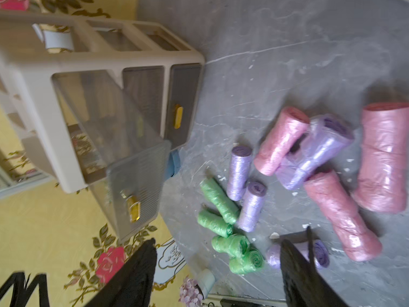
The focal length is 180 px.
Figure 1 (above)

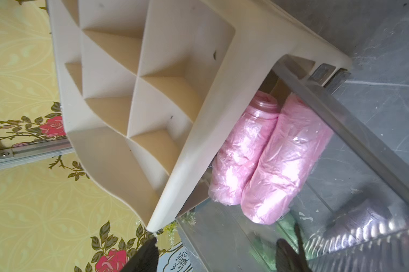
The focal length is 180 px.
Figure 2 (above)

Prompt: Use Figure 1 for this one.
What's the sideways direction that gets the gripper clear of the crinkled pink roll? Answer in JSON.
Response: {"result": "left"}

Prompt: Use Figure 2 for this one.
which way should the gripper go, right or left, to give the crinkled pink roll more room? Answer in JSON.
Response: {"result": "left"}

